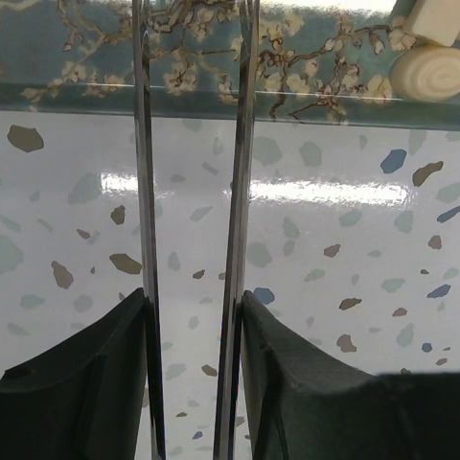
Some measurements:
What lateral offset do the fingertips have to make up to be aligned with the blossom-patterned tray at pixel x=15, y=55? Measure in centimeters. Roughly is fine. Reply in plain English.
The side-to-side move that centers the gripper on the blossom-patterned tray at pixel x=15, y=55 is 9 cm to the left.
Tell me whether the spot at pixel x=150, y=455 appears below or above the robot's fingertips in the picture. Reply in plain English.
The spot at pixel x=150, y=455 appears below the robot's fingertips in the picture.
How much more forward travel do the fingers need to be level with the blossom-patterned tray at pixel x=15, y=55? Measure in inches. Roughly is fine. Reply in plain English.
The approach depth from the fingertips to the blossom-patterned tray at pixel x=15, y=55 is about 4 in.
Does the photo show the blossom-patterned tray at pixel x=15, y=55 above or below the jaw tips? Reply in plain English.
The blossom-patterned tray at pixel x=15, y=55 appears above the jaw tips in the photo.
